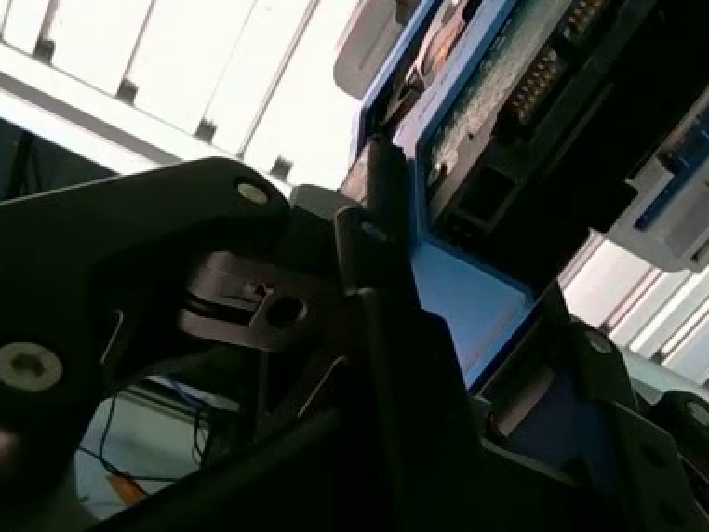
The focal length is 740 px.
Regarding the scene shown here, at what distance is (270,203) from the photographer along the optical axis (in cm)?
11.7

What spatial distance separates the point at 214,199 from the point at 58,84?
0.28 metres

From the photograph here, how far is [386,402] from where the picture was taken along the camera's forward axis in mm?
84

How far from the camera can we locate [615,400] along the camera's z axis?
0.365 ft

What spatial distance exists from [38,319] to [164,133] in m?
0.29

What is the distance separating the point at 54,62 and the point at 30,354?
0.31 meters

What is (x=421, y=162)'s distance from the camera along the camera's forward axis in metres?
0.16

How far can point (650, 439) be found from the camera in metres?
0.10

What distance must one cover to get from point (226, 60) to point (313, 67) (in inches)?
1.58

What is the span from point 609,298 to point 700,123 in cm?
10.8

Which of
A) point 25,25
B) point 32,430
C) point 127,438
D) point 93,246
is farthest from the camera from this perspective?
point 127,438

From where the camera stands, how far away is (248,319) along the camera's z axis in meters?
0.12

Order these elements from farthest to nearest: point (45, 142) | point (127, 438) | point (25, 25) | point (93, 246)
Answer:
point (127, 438)
point (45, 142)
point (25, 25)
point (93, 246)

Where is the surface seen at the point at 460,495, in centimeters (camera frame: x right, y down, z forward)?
(1.1, 2.4, 7.7)

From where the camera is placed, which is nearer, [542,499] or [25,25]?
[542,499]

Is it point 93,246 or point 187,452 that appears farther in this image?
point 187,452

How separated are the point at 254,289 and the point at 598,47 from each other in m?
0.07

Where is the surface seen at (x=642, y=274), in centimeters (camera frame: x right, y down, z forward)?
(15.3, 0.4, 38.4)

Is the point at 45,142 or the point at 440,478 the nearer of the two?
the point at 440,478

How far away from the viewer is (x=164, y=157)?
14.43 inches

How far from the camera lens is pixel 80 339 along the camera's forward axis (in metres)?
0.08

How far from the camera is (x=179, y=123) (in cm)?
35.7

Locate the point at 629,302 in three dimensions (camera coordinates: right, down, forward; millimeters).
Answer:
(150, 20, 394)
